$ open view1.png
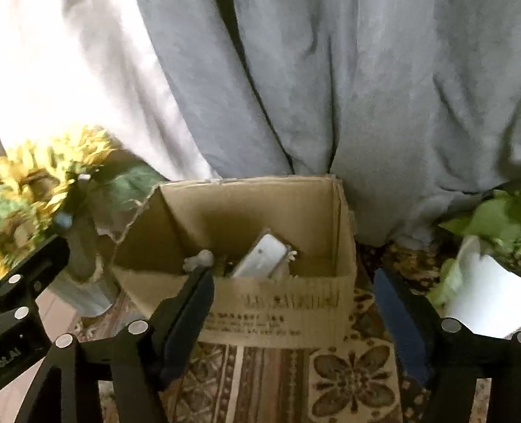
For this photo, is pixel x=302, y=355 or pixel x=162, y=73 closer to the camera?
pixel x=302, y=355
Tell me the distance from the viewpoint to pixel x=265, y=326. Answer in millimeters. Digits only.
260
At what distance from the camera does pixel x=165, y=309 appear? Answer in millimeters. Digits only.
86
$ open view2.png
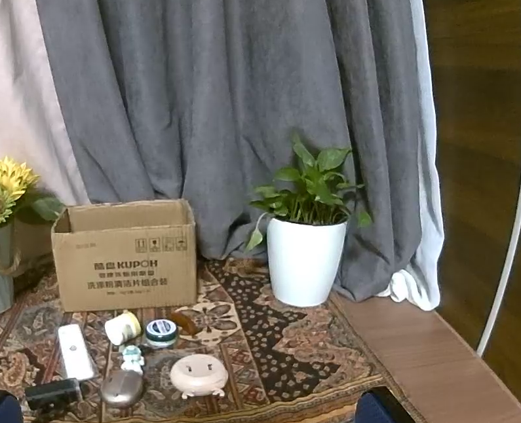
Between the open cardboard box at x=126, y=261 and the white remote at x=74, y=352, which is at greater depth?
open cardboard box
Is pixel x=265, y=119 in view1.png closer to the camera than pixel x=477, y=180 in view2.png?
Yes.
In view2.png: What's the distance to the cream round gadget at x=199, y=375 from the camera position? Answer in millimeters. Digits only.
437
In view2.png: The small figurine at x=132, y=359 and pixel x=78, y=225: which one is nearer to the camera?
small figurine at x=132, y=359
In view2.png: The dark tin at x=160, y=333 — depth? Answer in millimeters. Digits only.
545
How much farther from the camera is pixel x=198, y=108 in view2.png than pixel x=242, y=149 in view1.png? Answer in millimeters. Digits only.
359
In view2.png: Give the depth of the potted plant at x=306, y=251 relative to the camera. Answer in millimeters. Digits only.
632
